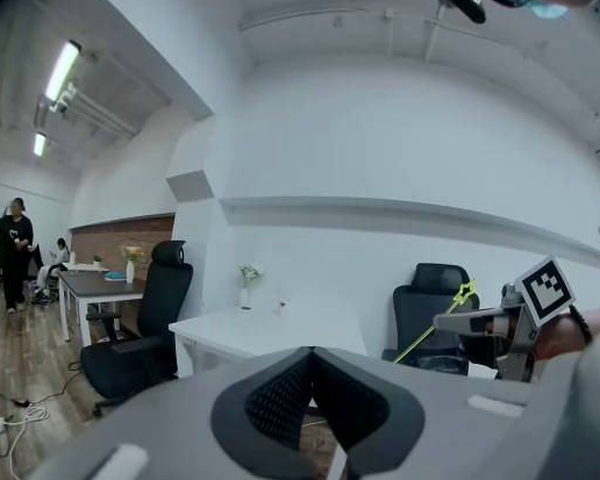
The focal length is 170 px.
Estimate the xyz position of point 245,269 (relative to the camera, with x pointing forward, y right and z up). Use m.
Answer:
(1.059, -0.338, -0.177)

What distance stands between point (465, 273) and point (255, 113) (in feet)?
6.125

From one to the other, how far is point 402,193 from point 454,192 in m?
0.330

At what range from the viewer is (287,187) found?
105.2cm

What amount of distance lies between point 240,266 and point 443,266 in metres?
1.242

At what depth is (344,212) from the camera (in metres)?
1.110

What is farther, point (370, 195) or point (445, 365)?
point (370, 195)

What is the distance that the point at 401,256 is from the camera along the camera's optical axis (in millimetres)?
974

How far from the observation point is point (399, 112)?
982 millimetres

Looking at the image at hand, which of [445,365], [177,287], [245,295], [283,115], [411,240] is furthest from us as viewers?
[283,115]

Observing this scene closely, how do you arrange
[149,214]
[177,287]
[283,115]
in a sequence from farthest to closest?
[149,214]
[283,115]
[177,287]

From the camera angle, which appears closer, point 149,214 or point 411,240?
point 411,240

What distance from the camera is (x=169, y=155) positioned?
1.498m

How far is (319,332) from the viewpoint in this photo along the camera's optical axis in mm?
725

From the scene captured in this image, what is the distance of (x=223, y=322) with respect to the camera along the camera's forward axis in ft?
2.421

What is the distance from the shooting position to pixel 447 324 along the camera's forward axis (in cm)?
18.5

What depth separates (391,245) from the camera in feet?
3.286

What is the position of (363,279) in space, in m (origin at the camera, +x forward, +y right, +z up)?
(0.999, 0.383, -0.236)

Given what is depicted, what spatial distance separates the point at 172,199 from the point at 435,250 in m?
2.034

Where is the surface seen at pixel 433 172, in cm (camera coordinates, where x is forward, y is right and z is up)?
(85.9, 77.4, 42.0)

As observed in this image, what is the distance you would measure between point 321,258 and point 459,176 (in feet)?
3.335

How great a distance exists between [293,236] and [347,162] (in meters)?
0.570

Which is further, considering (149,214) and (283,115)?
(149,214)
